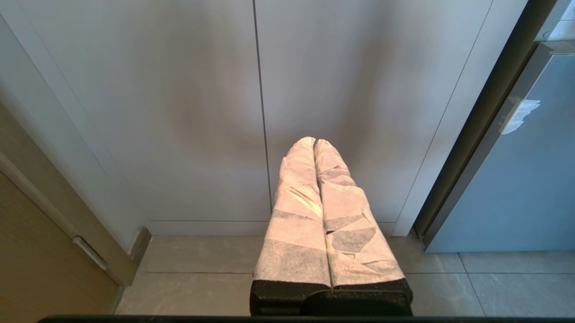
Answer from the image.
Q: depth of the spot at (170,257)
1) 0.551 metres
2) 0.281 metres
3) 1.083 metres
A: 3) 1.083 metres
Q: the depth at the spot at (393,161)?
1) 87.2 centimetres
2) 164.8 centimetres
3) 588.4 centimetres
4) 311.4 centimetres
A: 1) 87.2 centimetres
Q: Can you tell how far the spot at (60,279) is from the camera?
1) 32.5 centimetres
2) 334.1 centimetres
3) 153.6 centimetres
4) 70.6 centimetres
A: 4) 70.6 centimetres
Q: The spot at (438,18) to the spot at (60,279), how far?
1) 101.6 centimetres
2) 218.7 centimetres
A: 1) 101.6 centimetres
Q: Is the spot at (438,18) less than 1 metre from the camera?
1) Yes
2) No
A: 1) Yes
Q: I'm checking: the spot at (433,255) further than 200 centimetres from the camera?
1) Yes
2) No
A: 2) No
